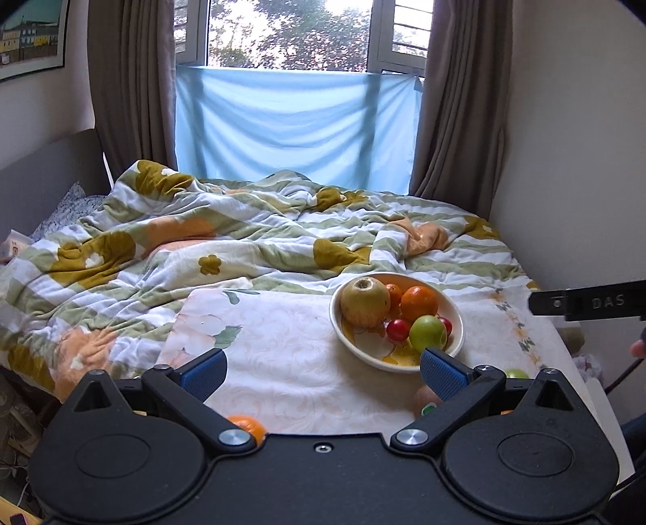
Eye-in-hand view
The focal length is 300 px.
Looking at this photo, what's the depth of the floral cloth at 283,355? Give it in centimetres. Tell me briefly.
Around 37.9 cm.

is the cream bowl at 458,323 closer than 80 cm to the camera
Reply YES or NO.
YES

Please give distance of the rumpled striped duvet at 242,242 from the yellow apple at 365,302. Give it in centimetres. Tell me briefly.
Around 55.1 cm.

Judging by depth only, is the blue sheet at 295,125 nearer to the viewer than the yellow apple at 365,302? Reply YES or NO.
NO

